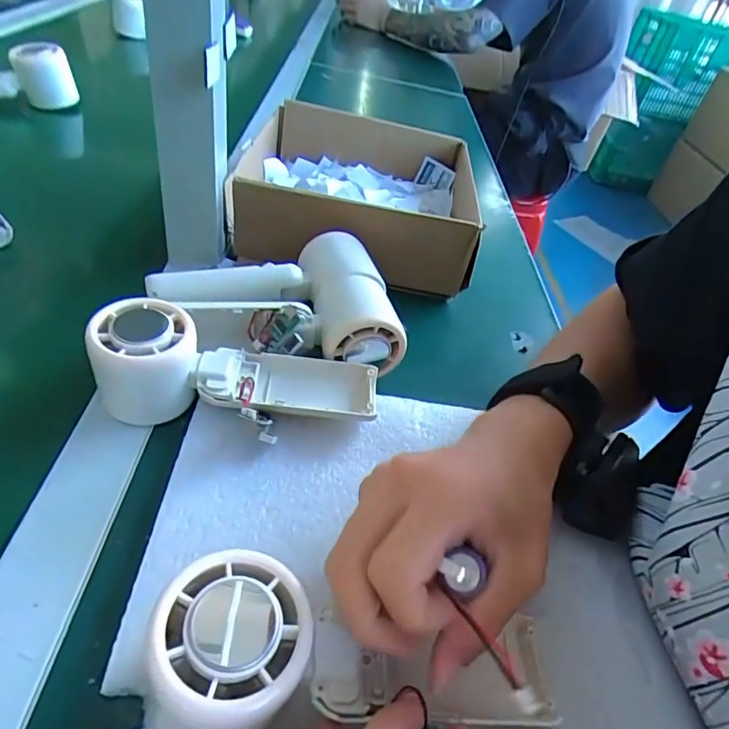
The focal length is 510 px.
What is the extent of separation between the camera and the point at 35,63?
57.6cm

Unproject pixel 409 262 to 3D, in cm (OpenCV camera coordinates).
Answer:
(3.8, -8.5, 42.7)

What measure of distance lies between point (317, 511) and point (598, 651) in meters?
0.150

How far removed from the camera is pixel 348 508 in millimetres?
277

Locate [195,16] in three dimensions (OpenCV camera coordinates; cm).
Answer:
(-9.6, -19.9, 29.1)

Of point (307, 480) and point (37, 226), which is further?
point (37, 226)

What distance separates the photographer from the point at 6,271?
0.686 meters

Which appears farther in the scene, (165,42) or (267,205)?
(267,205)

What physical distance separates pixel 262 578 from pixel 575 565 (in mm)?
170

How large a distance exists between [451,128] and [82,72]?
0.825m

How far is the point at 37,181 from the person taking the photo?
663 mm

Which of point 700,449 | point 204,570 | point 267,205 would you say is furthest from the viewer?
point 267,205

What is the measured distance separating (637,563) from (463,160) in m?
0.474

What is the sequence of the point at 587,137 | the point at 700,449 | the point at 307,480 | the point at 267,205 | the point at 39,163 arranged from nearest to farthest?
the point at 700,449
the point at 307,480
the point at 267,205
the point at 39,163
the point at 587,137

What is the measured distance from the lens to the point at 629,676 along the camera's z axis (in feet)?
0.757

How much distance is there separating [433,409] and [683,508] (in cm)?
15.1

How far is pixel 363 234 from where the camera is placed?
0.410m

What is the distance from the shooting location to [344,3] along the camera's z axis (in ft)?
4.346

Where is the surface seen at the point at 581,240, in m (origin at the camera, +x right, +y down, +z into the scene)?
(1.053, -0.602, 2.468)

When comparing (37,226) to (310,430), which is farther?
(37,226)

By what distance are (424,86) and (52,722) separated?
1.064 metres

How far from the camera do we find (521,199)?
139.2 centimetres

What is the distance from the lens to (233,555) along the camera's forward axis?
0.194m
